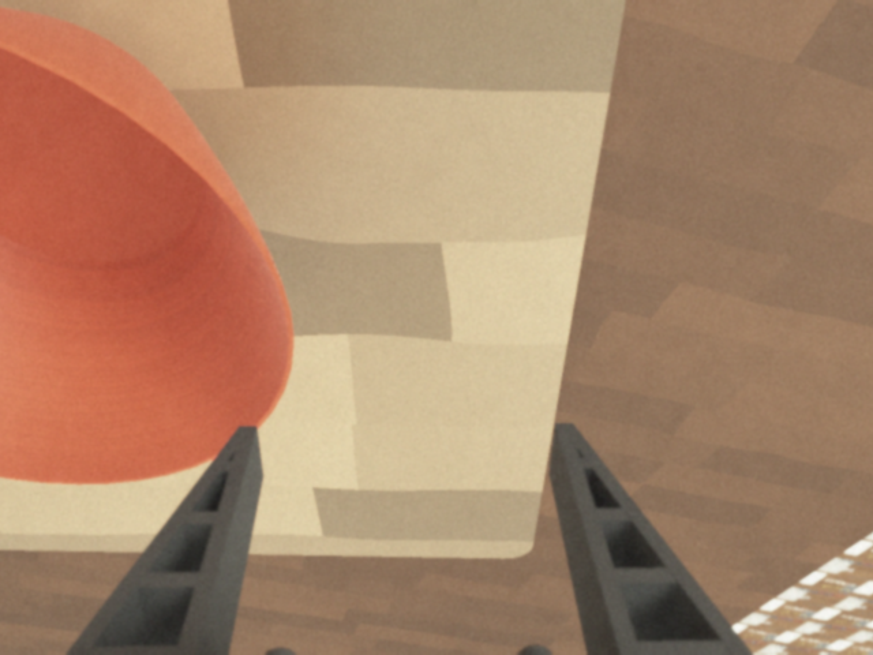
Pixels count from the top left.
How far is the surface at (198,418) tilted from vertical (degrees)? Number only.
26
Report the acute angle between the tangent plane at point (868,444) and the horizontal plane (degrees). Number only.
0
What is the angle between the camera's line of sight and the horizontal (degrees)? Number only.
42
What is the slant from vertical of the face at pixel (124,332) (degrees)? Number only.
30
